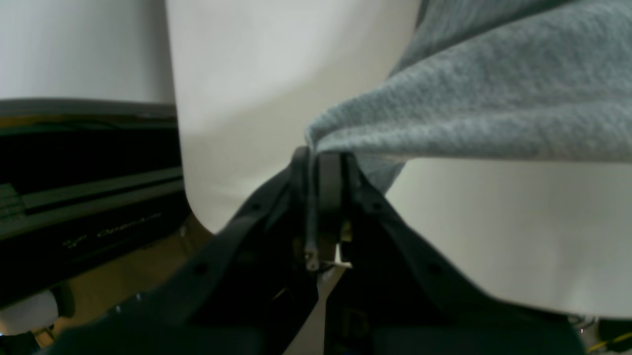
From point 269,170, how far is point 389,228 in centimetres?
17.1

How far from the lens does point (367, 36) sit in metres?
0.18

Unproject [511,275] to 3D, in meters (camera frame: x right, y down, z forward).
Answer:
(0.121, 0.061, 0.170)

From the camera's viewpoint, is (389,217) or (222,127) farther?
(222,127)

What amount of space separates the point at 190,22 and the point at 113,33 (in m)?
0.23

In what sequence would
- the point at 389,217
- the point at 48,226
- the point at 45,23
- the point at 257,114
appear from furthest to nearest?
the point at 48,226
the point at 45,23
the point at 257,114
the point at 389,217

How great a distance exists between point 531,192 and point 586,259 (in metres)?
0.05

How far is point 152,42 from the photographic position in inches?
15.81

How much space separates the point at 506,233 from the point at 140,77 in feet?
1.63

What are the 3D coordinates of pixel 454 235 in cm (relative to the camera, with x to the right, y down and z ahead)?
(9.0, 3.8, 18.1)

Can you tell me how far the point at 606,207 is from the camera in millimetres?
144

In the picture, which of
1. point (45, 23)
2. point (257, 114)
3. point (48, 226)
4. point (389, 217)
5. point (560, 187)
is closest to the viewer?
point (389, 217)

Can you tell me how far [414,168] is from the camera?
186 mm

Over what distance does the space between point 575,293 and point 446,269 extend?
16.0cm

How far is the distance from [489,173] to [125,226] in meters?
1.22

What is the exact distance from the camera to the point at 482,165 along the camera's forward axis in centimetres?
16.7

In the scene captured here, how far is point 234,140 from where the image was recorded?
23.7 cm

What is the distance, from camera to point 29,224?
0.68 m

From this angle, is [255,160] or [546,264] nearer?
[546,264]

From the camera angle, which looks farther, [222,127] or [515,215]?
[222,127]

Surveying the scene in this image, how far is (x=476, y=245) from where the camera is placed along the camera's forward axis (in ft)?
0.58

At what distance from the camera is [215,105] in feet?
0.77

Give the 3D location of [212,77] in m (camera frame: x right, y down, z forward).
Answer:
(-0.094, -0.089, 0.230)
